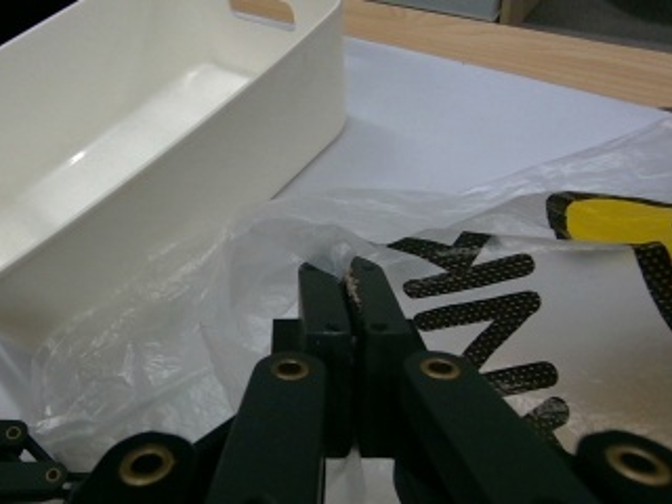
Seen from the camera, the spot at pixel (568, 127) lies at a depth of 0.31 m.
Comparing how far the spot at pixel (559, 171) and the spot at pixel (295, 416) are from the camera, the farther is the spot at pixel (559, 171).
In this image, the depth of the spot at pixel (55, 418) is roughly 0.21 m.
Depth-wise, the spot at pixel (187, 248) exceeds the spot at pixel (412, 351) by 0.17 m.
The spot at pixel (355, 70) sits 0.37 m from the camera.
